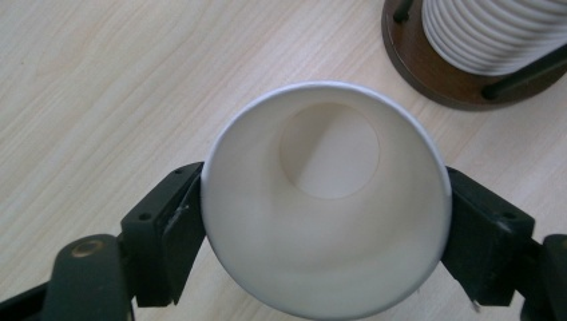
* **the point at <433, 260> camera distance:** 3.0 in
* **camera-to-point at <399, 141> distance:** 3.6 in
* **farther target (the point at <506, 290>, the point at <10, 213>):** The point at <10, 213>
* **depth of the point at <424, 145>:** 3.0 in
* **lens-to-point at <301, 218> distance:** 4.2 in
